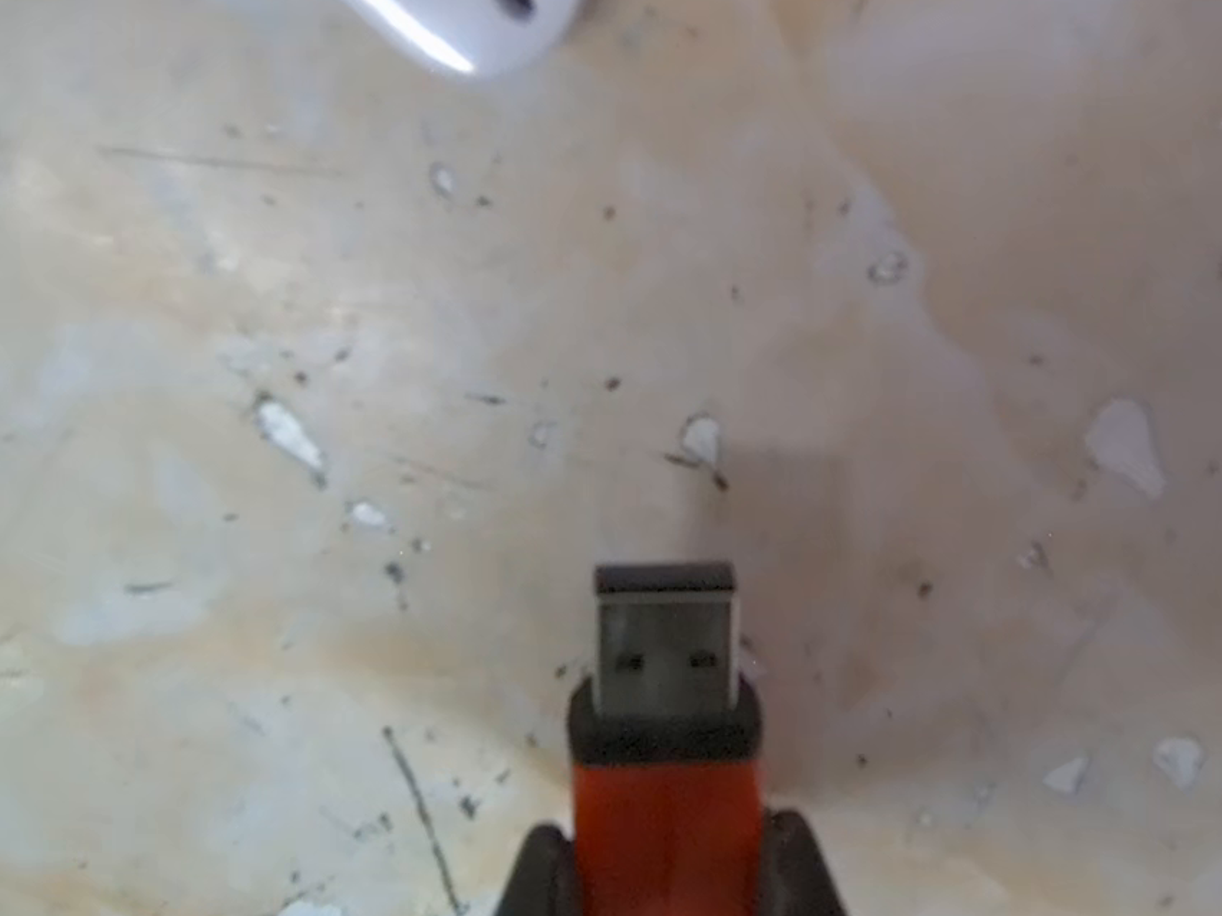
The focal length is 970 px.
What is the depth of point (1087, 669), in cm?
9.8
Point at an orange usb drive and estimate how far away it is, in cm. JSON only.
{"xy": [662, 707], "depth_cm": 8.4}
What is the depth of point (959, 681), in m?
0.099
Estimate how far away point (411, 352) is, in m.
0.090
